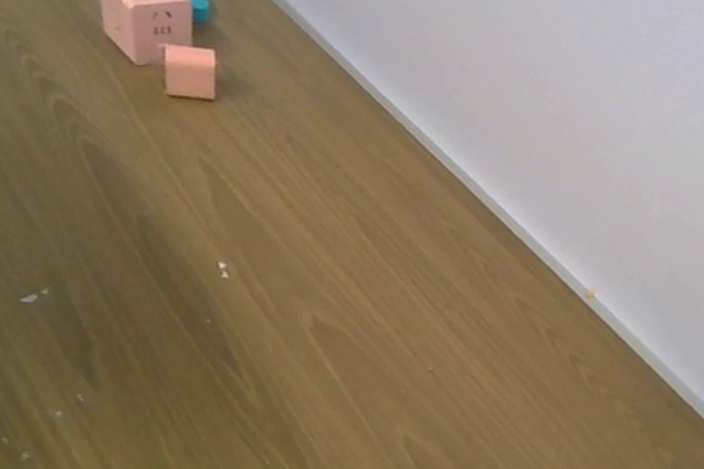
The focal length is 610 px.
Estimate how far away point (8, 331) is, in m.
0.371
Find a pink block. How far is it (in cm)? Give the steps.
Pixel: (145, 11)
Edges: (103, 20), (191, 12)
Span in the image = √((191 − 103)² + (20 − 12)²) = 88 px
Actual span ≈ 8.3 cm
Depth = focal length × actual span / span in the image = 610 × 8.3 / 88 = 57.5 cm
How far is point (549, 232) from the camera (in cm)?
57.4
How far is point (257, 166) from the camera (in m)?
0.532
